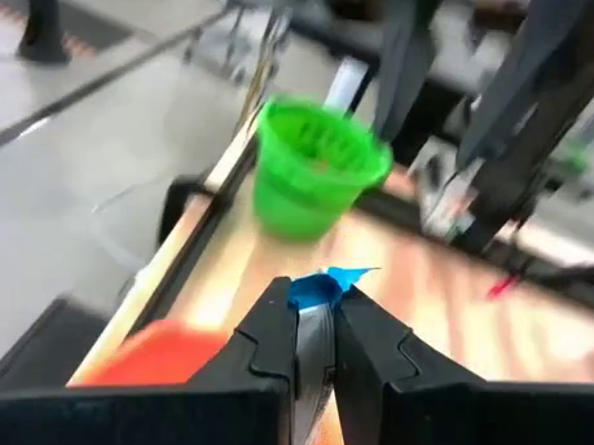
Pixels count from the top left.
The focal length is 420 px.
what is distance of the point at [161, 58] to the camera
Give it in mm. 2661 millimetres
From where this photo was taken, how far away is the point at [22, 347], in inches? 26.0 inches
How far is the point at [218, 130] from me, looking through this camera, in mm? 2286 millimetres
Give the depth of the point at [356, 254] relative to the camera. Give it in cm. 58.4 centimetres
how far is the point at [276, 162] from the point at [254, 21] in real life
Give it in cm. 334.7 centimetres
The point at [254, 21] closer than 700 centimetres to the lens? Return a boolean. true
